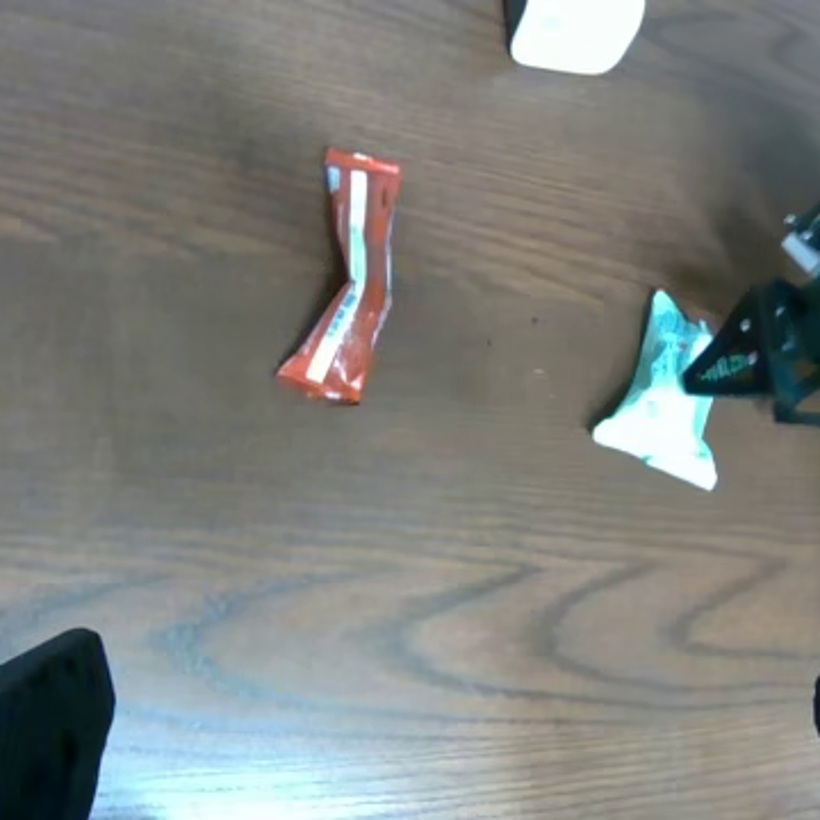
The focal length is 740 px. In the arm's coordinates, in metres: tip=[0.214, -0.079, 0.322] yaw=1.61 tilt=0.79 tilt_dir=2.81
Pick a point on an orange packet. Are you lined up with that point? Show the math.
Orange packet: at (329, 365)
Where the gripper would land, going straight down: (246, 627)
Error right in the image ≈ 0.033 m
Error up in the image ≈ 0.147 m
Image right, in the arm's axes = (cos(yaw), sin(yaw)) = (cos(1.61), sin(1.61)) = (-0.039, 0.999)
Image up, in the arm's axes = (-sin(yaw), cos(yaw)) = (-0.999, -0.039)
Move = error right × image right + error up × image up = 0.033 × (-0.039, 0.999) + 0.147 × (-0.999, -0.039) = (-0.148, 0.027) m
Goal = tip + move = (0.214, -0.079) + (-0.148, 0.027) = (0.066, -0.052) m
Distance to move = √((-0.148)² + 0.027²) = 0.150 m
Lined up (within 0.02 m)? 0.150 ≥ 0.02, so no
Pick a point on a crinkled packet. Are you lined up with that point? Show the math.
Crinkled packet: at (652, 429)
Where the gripper would land, going straight down: (246, 627)
Error right in the image ≈ 0.251 m
Error up in the image ≈ 0.130 m
Image right, in the arm's axes = (cos(yaw), sin(yaw)) = (cos(1.61), sin(1.61)) = (-0.039, 0.999)
Image up, in the arm's axes = (-sin(yaw), cos(yaw)) = (-0.999, -0.039)
Move = error right × image right + error up × image up = 0.251 × (-0.039, 0.999) + 0.130 × (-0.999, -0.039) = (-0.140, 0.246) m
Goal = tip + move = (0.214, -0.079) + (-0.140, 0.246) = (0.074, 0.167) m
Distance to move = √((-0.140)² + 0.246²) = 0.283 m
Lined up (within 0.02 m)? 0.283 ≥ 0.02, so no
